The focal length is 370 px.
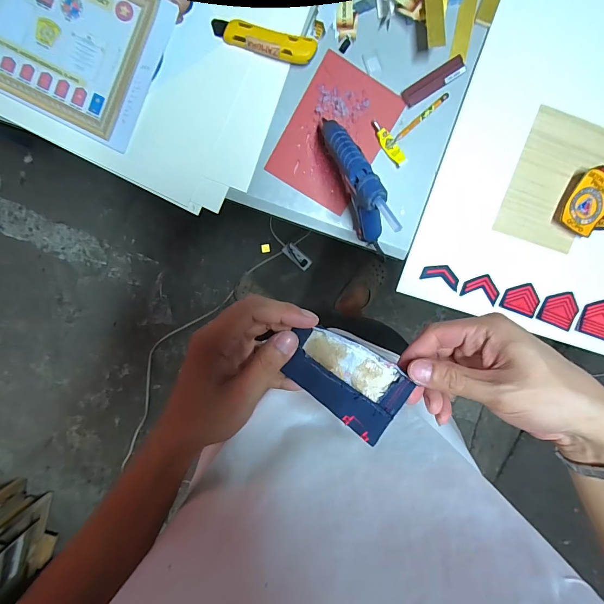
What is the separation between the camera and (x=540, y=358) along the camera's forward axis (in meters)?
0.240

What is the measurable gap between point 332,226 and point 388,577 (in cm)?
47.3

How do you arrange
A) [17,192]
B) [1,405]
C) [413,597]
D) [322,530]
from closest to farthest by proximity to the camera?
1. [413,597]
2. [322,530]
3. [17,192]
4. [1,405]

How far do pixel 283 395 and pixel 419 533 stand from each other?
0.584ft

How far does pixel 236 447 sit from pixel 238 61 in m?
0.524

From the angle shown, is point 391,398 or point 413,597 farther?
point 391,398

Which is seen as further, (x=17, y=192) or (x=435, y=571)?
(x=17, y=192)

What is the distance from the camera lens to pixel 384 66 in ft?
1.803

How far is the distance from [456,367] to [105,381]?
1.392m

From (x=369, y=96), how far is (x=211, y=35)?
0.244 metres

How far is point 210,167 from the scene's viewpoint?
1.839 ft

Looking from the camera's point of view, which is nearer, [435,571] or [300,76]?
[435,571]

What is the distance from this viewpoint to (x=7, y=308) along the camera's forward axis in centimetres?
125.3

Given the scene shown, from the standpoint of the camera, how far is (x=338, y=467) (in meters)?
0.292

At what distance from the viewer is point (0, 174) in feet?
3.934

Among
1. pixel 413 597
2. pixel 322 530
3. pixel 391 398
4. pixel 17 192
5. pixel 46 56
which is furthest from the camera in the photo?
pixel 17 192

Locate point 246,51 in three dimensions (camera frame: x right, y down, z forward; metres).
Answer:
(-0.080, -0.363, 0.530)

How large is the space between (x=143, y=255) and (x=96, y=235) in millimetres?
163

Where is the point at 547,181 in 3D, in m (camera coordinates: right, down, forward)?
(0.393, -0.193, 0.587)

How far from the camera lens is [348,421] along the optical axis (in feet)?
0.911

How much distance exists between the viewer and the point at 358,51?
1.780 ft

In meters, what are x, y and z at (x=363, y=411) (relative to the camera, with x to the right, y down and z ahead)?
(0.045, 0.082, 0.272)

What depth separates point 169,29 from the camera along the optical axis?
518 millimetres
